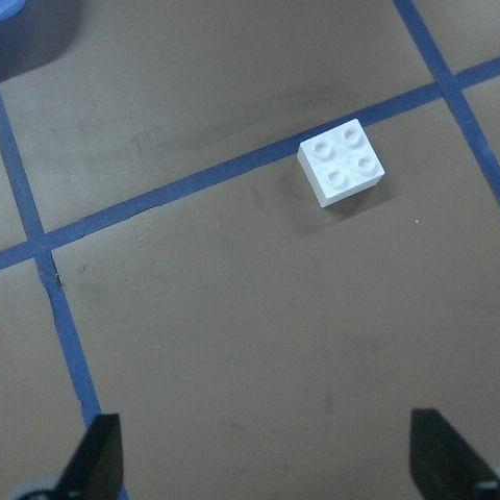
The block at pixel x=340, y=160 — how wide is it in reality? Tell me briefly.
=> Around 3.5 cm, I'd say.
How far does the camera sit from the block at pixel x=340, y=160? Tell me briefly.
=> About 24.2 cm.
